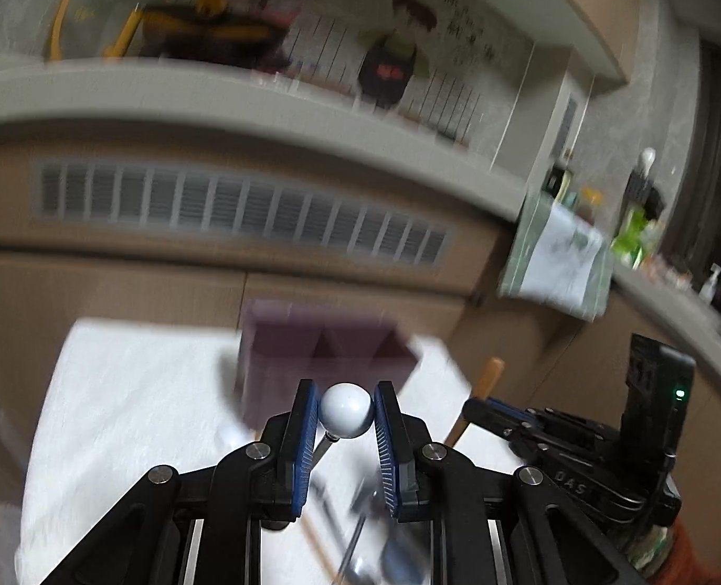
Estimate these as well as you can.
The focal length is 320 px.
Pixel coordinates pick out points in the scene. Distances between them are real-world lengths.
Straight-line distance, the point at 325,132 to the point at 486,131?
Answer:
99.0 centimeters
From where this photo was taken, how far away is the point at 486,131?
Answer:
103.8 centimeters
What depth would a depth sensor at the camera report for the point at 308,170?
Answer:
35.2 centimeters
quick q: the point at 356,560 under 10 centimeters from the cam? Yes or no?
Answer:
No
From the viewpoint of this shot, is the point at 325,132 under 14 centimeters away? Yes or no?
Answer:
No
